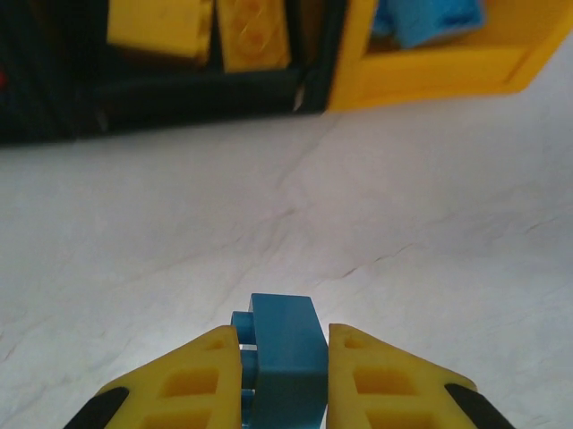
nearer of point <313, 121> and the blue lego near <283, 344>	blue lego near <283, 344>
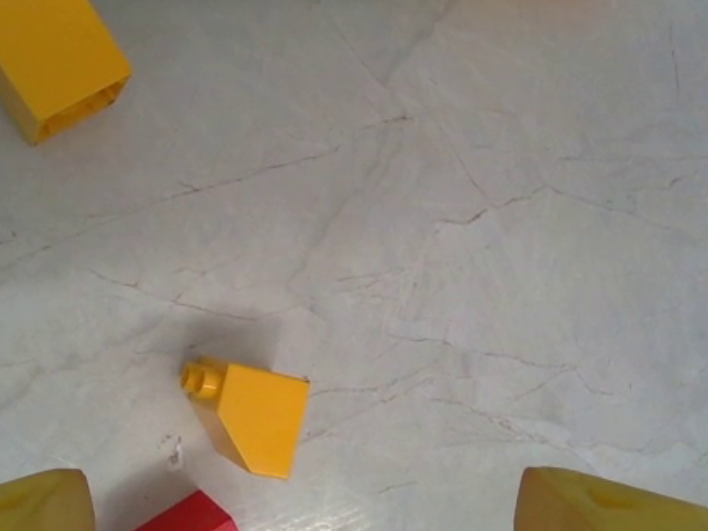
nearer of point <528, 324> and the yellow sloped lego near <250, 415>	yellow sloped lego near <250, 415>
